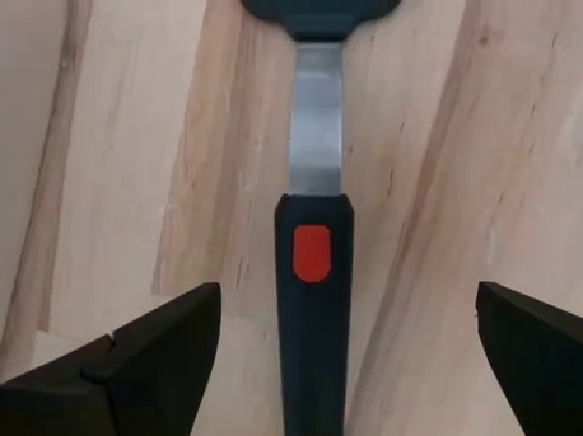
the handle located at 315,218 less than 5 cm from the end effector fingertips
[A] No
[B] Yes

[B] Yes

